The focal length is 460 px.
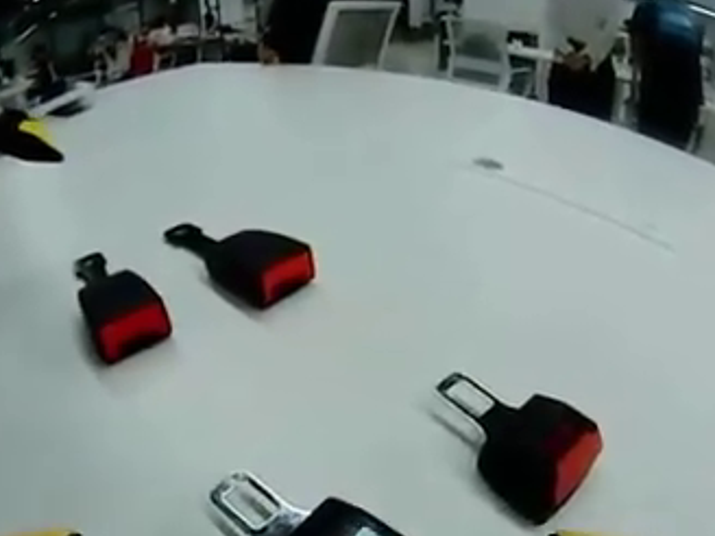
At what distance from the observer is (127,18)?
15.573 feet

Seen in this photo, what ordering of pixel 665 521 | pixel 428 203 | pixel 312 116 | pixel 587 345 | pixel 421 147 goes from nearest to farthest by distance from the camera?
pixel 665 521 → pixel 587 345 → pixel 428 203 → pixel 421 147 → pixel 312 116

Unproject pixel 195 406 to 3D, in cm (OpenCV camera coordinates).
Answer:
(-8.6, 7.3, 22.8)

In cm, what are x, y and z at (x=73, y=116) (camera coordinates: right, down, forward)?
(-79.6, -48.0, 111.4)

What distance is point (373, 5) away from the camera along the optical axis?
145.9cm

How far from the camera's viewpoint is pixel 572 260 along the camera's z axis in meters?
0.374

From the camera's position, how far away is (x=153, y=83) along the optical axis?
1.478 metres

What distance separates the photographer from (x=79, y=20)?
4.532m

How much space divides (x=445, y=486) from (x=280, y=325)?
14.8 centimetres

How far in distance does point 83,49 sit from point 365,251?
6.009 metres

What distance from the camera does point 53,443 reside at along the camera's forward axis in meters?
0.197

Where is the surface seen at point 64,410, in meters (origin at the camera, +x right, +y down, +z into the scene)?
(-0.168, 0.078, 0.218)

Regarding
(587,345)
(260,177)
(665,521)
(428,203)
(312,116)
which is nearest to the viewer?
(665,521)

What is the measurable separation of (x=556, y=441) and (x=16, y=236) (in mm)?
554

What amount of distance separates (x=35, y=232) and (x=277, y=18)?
1.268 meters

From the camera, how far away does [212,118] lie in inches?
32.40

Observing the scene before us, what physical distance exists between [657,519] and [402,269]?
24.6 cm

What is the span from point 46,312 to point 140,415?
0.155 meters

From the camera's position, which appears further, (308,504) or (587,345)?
(587,345)

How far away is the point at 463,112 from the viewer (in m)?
0.854

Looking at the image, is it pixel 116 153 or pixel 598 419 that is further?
pixel 116 153

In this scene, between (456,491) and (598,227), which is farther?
(598,227)

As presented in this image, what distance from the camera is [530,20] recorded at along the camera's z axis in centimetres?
349.7
